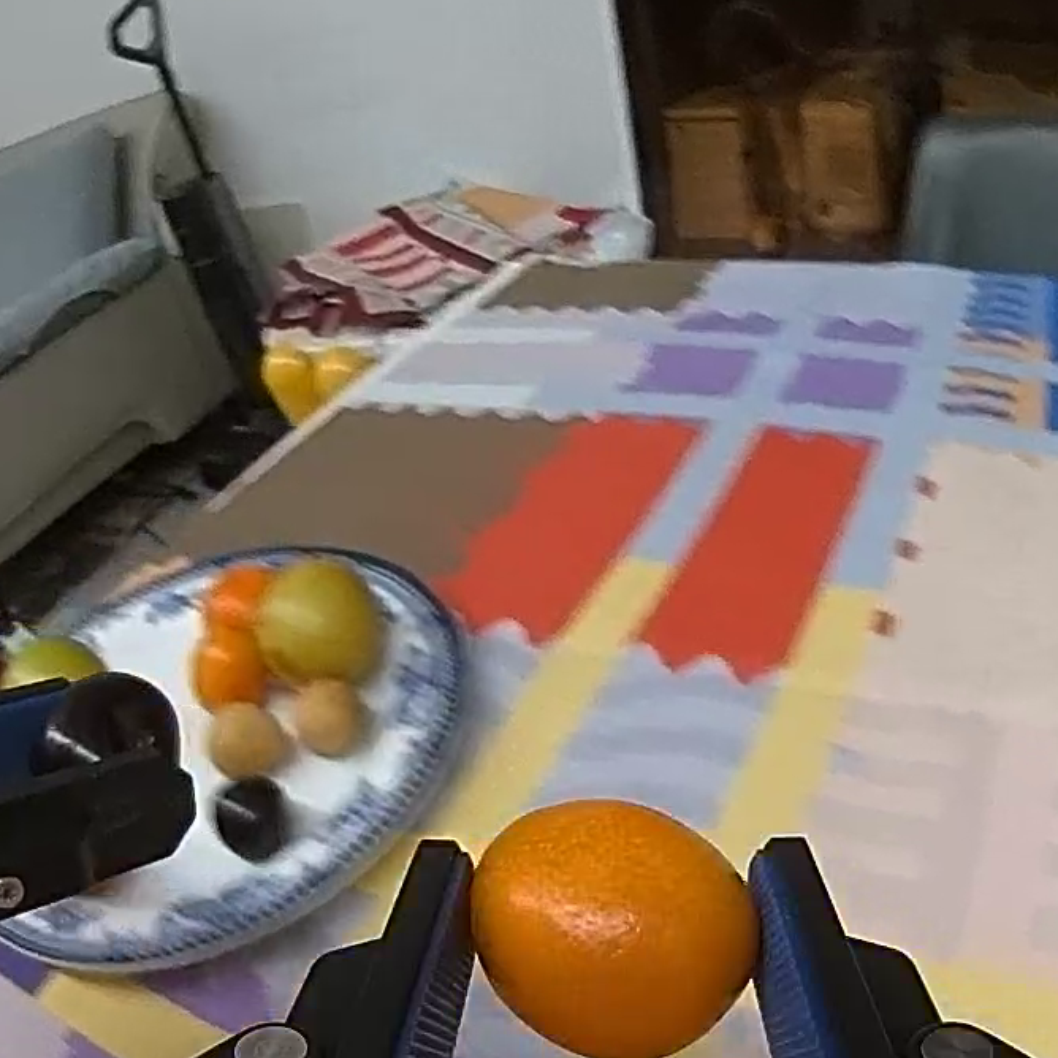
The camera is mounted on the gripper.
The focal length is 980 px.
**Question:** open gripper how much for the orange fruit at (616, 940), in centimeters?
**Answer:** 3.4

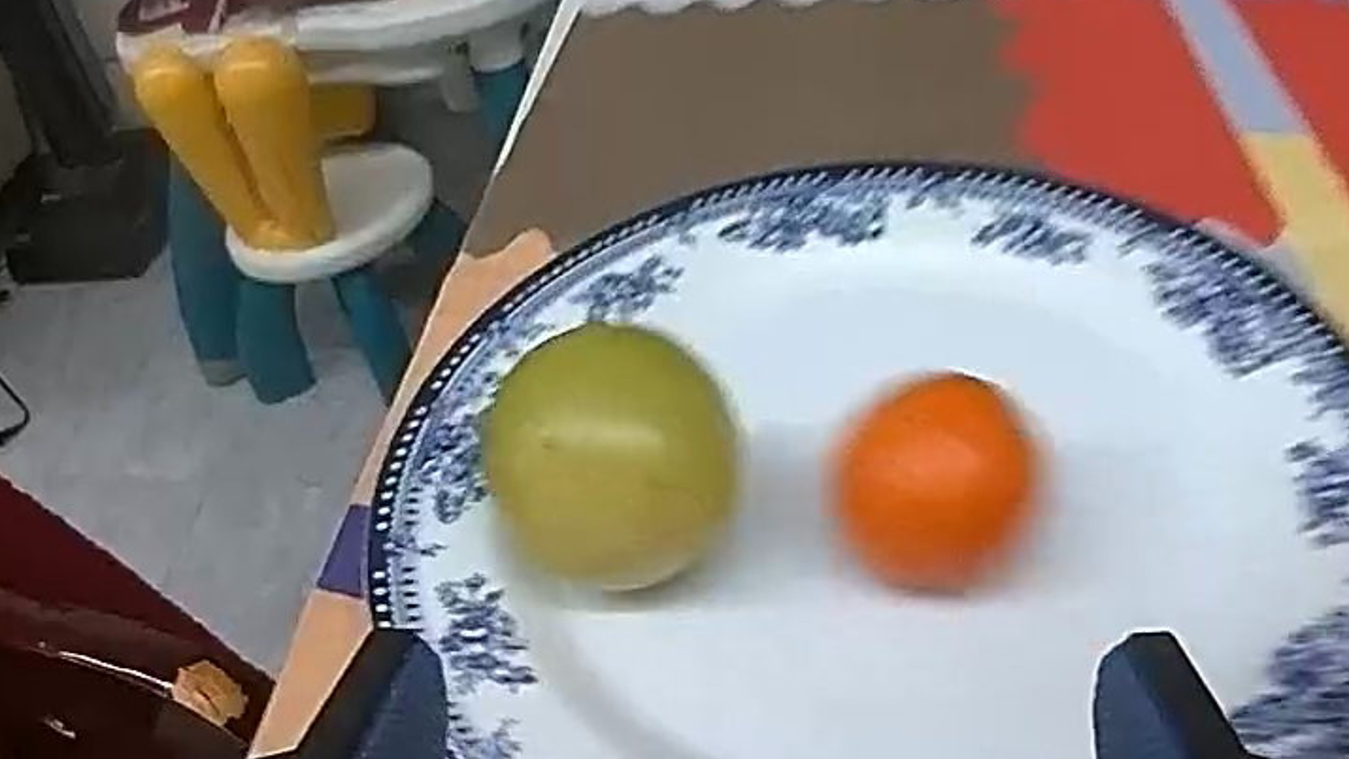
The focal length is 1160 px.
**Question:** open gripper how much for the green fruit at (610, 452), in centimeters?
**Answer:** 4.4

